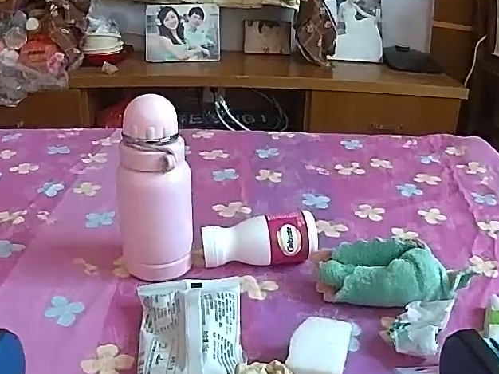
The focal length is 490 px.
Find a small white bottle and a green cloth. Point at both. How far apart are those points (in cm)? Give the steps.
Small white bottle: at (258, 240), depth ≈ 45.4 cm
Green cloth: at (386, 276), depth ≈ 40.0 cm
Gap across the image ≈ 11.0 cm
Depth gap = 45.4 - 40.0 = 5.4 cm
Total distance = √(gap across the image² + depth gap²) = √(11.0² + 5.4²) = 12.3 cm
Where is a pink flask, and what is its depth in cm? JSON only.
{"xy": [152, 200], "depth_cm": 41.3}
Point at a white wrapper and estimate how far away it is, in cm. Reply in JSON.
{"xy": [186, 344], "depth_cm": 33.9}
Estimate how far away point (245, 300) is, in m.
0.426
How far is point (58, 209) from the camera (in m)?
0.576
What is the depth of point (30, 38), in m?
1.436
